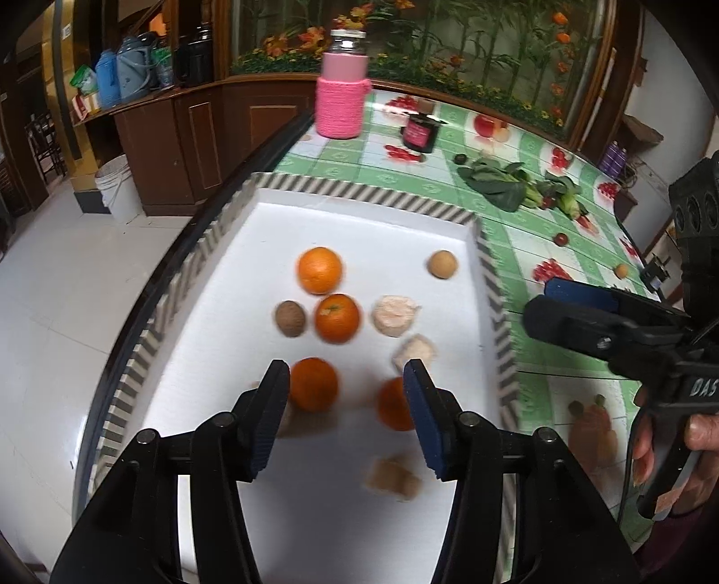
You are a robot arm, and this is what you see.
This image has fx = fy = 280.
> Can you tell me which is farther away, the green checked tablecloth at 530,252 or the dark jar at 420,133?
dark jar
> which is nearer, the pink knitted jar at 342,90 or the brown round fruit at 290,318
brown round fruit
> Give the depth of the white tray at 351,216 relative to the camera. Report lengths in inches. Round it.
10
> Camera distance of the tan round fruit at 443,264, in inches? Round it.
9
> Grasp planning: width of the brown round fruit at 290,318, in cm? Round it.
2
